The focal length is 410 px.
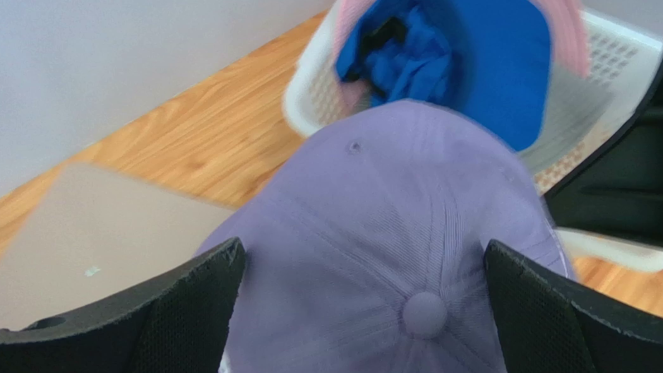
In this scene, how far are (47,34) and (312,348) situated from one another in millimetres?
343

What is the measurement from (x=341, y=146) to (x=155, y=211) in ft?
1.03

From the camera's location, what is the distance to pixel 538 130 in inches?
15.48

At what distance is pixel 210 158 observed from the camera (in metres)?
0.44

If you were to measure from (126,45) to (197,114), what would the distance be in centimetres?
9.9

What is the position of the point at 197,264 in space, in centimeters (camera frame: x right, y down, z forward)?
(-3.7, 2.2, 11.8)

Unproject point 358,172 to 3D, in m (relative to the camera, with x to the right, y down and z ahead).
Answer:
(0.010, -0.005, 0.148)

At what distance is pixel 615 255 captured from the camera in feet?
0.97

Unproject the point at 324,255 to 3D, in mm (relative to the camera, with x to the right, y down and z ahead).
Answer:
(-2, 24, 141)

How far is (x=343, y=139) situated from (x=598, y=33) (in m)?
0.40

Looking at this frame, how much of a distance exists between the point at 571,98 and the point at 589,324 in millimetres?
404

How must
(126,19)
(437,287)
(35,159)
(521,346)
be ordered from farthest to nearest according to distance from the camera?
(35,159) → (126,19) → (437,287) → (521,346)

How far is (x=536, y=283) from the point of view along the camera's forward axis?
0.327ft

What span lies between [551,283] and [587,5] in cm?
48.2

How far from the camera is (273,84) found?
48.9 cm

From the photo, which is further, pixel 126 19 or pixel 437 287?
pixel 126 19

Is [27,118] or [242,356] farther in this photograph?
[27,118]

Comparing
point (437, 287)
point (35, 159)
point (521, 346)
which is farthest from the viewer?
point (35, 159)

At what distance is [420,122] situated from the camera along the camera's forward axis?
157 mm

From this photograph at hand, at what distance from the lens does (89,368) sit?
69mm

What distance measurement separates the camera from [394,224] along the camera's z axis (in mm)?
141

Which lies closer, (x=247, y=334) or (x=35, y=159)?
(x=247, y=334)

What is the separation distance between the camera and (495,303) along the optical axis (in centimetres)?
13.0
